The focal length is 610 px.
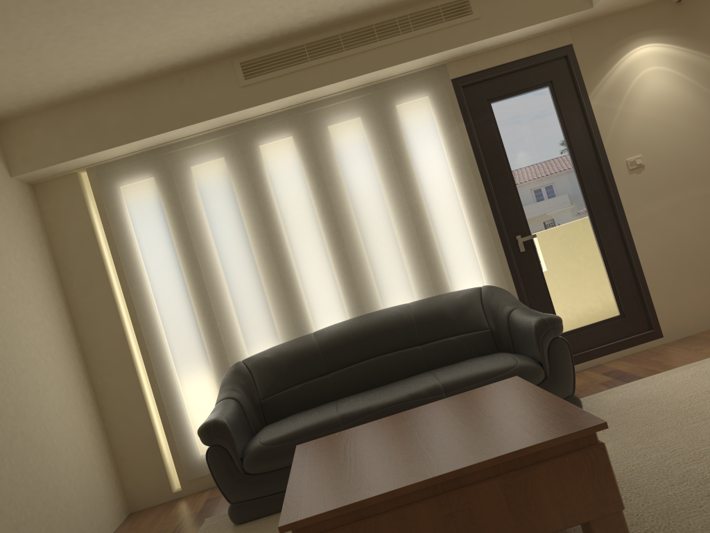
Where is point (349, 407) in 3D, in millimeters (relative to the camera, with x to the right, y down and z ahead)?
(-32, 859, 3764)

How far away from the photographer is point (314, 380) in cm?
427

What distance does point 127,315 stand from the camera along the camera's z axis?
4840 millimetres

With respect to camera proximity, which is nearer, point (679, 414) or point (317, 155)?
point (679, 414)

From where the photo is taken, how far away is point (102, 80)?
4.22 m

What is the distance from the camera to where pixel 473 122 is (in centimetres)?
483

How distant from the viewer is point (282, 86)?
4463 millimetres

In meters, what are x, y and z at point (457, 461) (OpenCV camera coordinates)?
(0.37, 0.69, 2.19)

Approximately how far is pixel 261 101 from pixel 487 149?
5.84 ft

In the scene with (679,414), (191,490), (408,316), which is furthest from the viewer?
(191,490)

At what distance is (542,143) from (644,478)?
2.91 metres

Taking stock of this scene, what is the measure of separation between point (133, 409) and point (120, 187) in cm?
169

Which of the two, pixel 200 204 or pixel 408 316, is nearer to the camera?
pixel 408 316

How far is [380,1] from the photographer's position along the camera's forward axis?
14.1 feet

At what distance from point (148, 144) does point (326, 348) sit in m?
2.01

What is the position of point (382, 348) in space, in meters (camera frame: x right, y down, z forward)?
(0.19, 0.57, 4.30)

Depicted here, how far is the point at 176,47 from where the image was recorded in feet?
13.3

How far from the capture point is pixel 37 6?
10.3 ft

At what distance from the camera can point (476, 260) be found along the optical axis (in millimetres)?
4762

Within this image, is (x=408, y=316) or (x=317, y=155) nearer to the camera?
(x=408, y=316)

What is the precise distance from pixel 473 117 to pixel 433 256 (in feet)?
3.75

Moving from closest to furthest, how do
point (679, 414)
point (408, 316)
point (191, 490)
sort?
1. point (679, 414)
2. point (408, 316)
3. point (191, 490)

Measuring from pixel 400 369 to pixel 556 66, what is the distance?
8.83 ft
